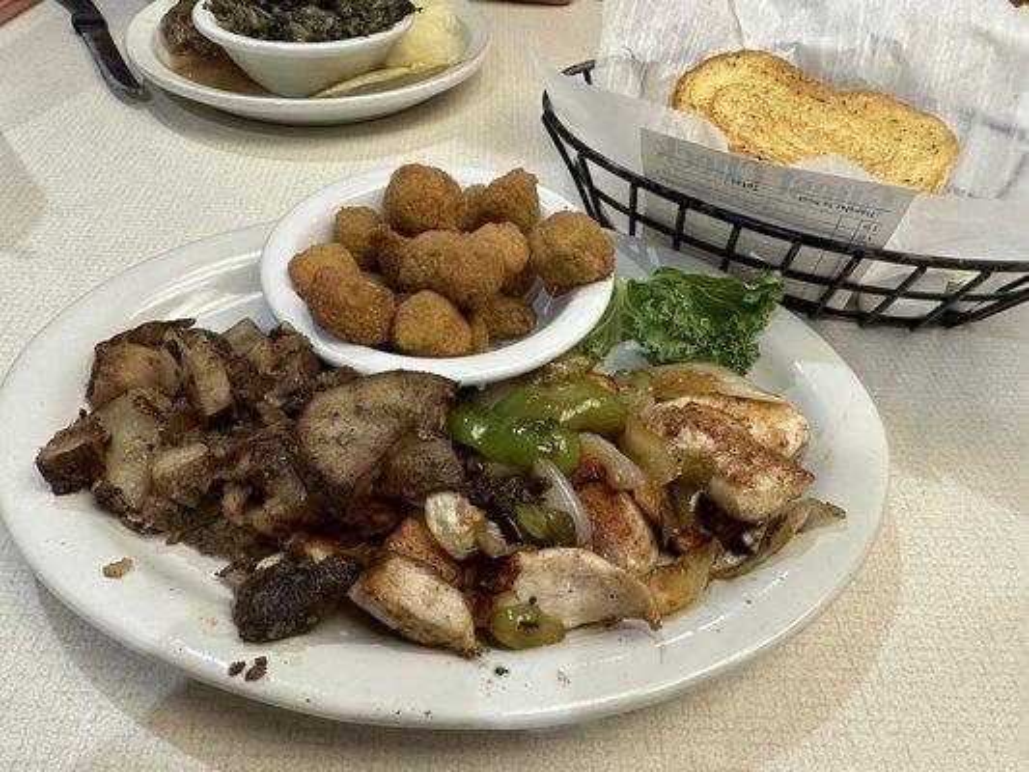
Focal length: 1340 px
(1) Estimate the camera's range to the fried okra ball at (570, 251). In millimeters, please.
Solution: The depth is 461 millimeters.
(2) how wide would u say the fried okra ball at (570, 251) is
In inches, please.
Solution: Something like 1.1 inches.
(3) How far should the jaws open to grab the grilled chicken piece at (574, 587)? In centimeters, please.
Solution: Approximately 2.3 centimeters.
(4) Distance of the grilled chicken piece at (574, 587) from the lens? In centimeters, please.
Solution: It's about 38.2 centimeters away.
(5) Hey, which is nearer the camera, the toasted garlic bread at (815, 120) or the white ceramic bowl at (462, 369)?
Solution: the white ceramic bowl
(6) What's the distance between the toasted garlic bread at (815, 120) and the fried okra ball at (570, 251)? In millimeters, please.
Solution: It's about 158 millimeters.
